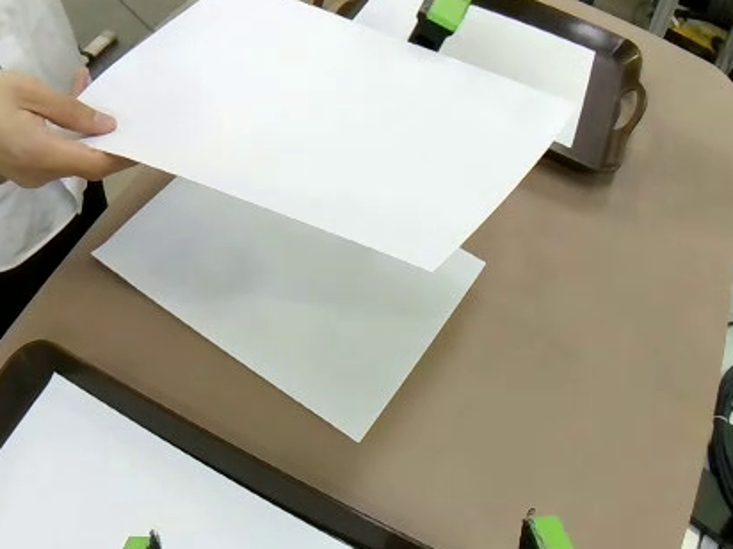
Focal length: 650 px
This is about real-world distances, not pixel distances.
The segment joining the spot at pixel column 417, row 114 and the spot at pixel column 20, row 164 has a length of 27 centimetres.
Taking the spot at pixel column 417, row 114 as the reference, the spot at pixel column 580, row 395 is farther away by 8 centimetres.
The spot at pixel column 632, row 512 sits 47 centimetres from the camera.
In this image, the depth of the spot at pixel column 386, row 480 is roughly 47 centimetres.
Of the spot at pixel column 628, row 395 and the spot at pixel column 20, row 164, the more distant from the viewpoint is the spot at pixel column 628, row 395.
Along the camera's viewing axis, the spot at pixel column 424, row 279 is 57 centimetres out.
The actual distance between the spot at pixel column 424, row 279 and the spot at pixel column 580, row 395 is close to 17 centimetres.
